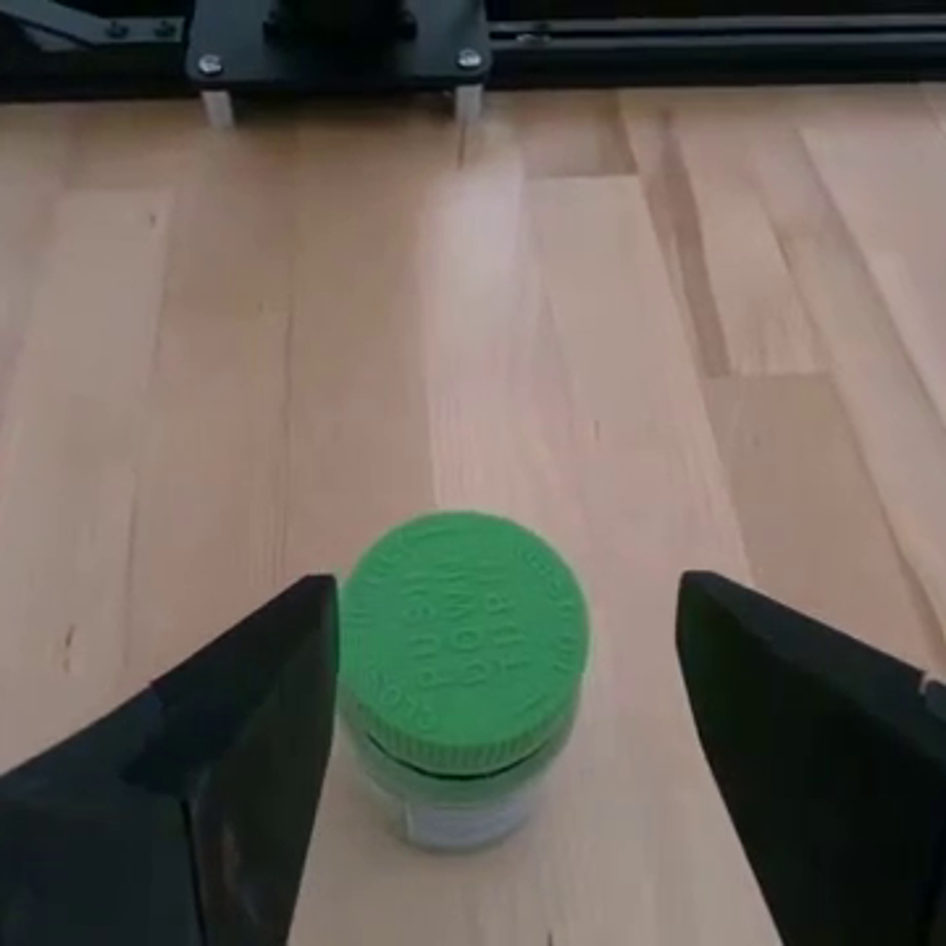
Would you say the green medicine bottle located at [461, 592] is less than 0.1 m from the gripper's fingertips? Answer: Yes
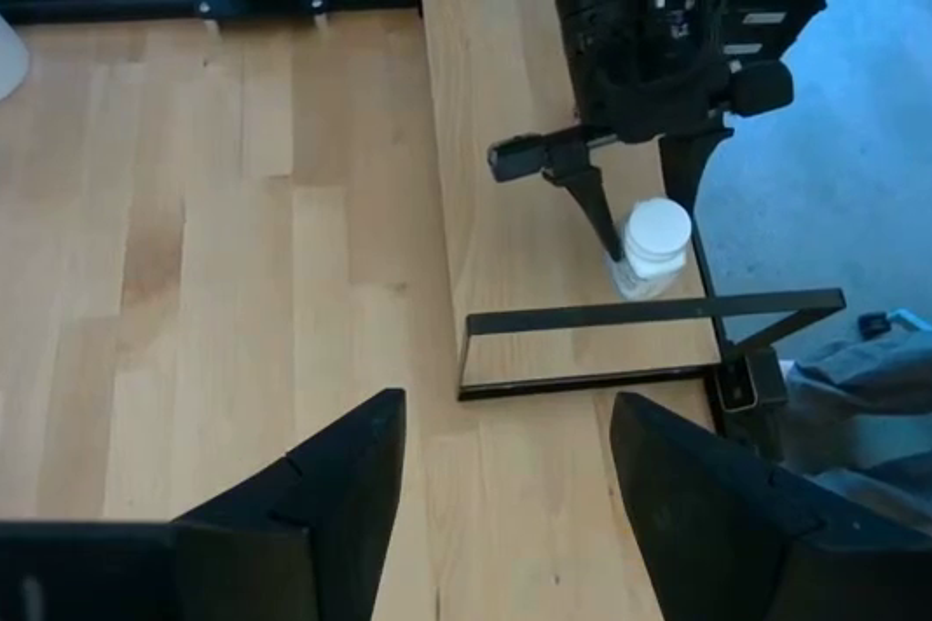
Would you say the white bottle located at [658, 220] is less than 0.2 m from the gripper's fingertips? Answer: No
